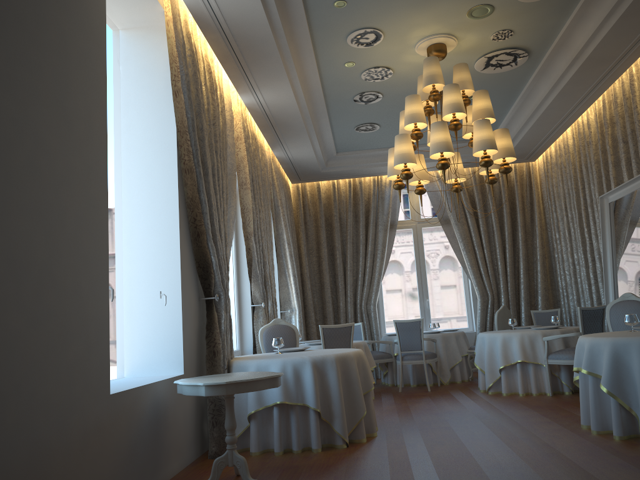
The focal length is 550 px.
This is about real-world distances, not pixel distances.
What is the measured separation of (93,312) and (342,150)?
300 inches

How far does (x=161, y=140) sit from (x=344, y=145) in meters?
5.43

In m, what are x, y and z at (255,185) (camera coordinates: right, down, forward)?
(-0.91, -0.76, 7.79)

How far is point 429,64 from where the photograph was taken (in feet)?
20.5

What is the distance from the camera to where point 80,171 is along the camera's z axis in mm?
3337

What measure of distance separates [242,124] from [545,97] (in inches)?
171

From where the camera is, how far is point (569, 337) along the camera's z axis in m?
7.41

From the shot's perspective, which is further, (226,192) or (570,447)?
(226,192)

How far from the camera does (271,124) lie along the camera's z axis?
26.7 ft

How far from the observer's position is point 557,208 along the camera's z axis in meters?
10.3

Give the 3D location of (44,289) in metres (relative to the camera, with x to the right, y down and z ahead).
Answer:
(-1.42, 0.25, 2.87)

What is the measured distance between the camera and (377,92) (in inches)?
311

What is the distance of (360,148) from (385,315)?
8.59m

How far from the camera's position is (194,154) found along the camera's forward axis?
5204 mm

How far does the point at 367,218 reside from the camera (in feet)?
37.8

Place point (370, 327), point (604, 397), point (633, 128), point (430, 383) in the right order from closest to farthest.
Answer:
1. point (604, 397)
2. point (633, 128)
3. point (430, 383)
4. point (370, 327)

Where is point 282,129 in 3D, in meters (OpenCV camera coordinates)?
(-0.57, -1.67, 8.37)

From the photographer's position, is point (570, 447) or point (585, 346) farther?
point (585, 346)

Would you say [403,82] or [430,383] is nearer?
[403,82]

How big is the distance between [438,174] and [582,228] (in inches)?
121

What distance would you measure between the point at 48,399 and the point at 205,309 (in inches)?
110

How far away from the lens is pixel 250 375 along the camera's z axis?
4.20 meters

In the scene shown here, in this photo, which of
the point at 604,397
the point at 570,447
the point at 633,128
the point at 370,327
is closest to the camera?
the point at 570,447
